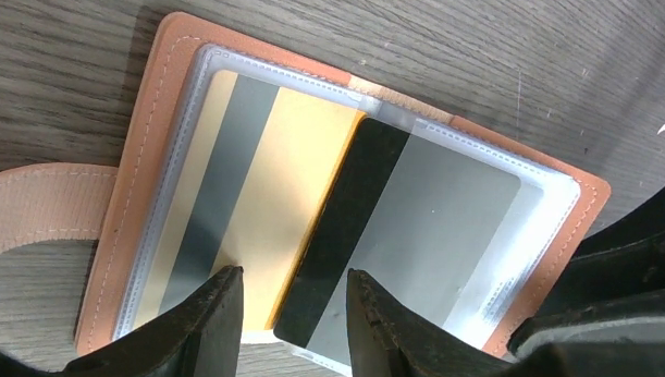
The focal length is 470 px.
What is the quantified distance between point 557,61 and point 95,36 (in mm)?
173

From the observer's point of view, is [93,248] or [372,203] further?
[372,203]

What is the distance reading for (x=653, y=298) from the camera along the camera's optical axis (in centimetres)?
16.4

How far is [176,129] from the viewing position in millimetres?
116

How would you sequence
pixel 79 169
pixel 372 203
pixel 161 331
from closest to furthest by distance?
pixel 161 331 < pixel 79 169 < pixel 372 203

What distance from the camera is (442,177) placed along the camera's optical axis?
0.160m

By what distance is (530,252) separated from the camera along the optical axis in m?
0.171

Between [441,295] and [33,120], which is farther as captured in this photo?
[441,295]

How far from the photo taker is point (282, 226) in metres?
0.147

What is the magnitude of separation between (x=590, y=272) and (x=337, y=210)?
0.109 metres

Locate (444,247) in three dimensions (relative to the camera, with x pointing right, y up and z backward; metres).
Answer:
(0.039, -0.021, -0.168)

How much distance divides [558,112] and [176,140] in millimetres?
172

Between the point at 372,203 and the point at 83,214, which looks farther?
the point at 372,203

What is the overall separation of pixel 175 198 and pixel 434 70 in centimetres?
9.6

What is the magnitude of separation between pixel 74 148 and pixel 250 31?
0.174ft

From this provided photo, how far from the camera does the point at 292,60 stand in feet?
0.415

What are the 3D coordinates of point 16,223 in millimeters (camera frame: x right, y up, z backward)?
(-76, -8, -107)

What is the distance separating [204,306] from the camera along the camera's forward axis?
0.342ft

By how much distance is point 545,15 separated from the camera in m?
0.182

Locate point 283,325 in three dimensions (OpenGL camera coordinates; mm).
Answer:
(-18, -49, -167)

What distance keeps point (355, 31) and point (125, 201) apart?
80 millimetres

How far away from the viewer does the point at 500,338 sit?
0.182 metres

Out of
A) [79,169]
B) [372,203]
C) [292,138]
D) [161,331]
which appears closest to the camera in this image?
[161,331]
